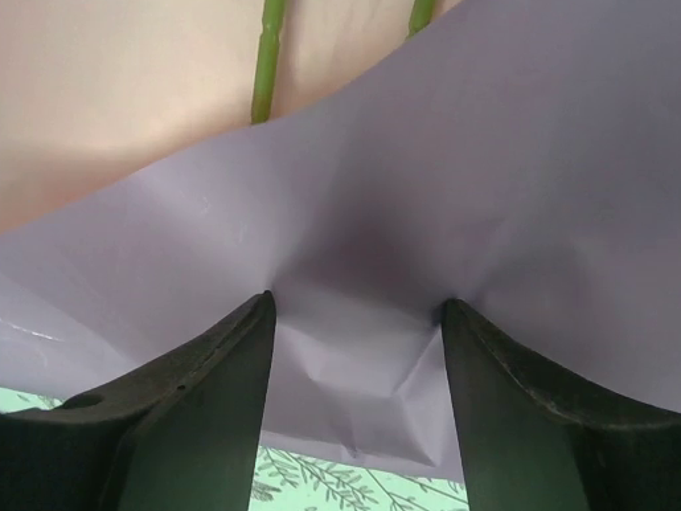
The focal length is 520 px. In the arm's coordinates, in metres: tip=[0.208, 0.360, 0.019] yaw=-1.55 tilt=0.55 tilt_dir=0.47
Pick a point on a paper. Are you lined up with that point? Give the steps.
Paper: pixel (562, 159)
Going straight down, the gripper lands at: (363, 299)
Offset right in the image ≈ 0.050 m
Offset up in the image ≈ 0.045 m
Image right, in the arm's axes = (cos(yaw), sin(yaw)) = (cos(-1.55), sin(-1.55)) = (0.021, -1.000)
Image up, in the arm's axes = (-sin(yaw), cos(yaw)) = (1.000, 0.021)
Move = offset right × image right + offset up × image up = 0.050 × (0.021, -1.000) + 0.045 × (1.000, 0.021) = (0.046, -0.049) m
Target = tip + move = (0.208, 0.360) + (0.046, -0.049) = (0.254, 0.311) m
Length of the move = √(0.046² + (-0.049)²) = 0.067 m
Lined up (within 0.02 m)? 0.067 ≥ 0.02, so no
